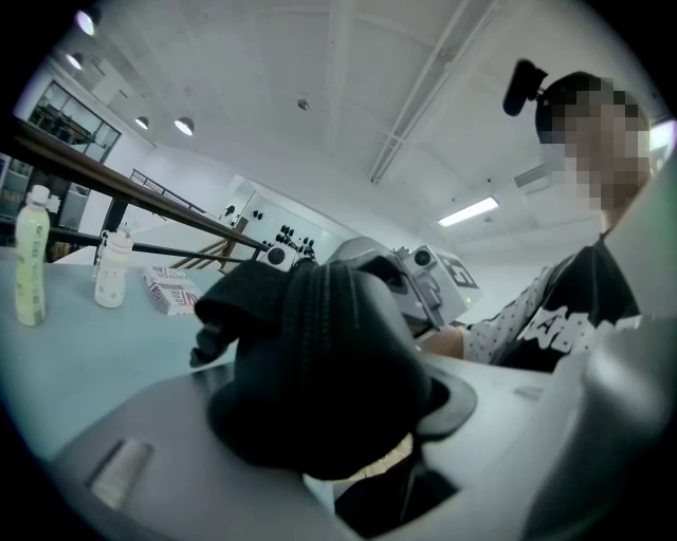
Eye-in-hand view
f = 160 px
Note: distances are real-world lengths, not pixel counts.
<question>Say how far the spot at pixel (324,239) is from the spot at pixel (369,180).</question>
<answer>About 2.5 metres apart.</answer>
<question>Which one is more distant from the lens: the spot at pixel (203,238) or the spot at pixel (324,239)?</question>
<answer>It's the spot at pixel (324,239).</answer>
<question>Estimate the true distance between the spot at pixel (458,236) and the spot at pixel (313,209).</question>
<answer>Close to 3.5 metres.</answer>
<question>need distance the spot at pixel (203,238) to the spot at pixel (483,267)</question>
<answer>It comes to 5.8 metres.</answer>
<question>Looking at this photo, what's the depth of the spot at pixel (313,209)?</question>
<answer>3.4 metres or so.</answer>
<question>What is the distance between the camera and the spot at pixel (458,236)?</question>
<answer>That's 3.3 metres.</answer>
<question>What is the depth value of the spot at pixel (369,180)?</question>
<answer>Close to 3.5 metres.</answer>
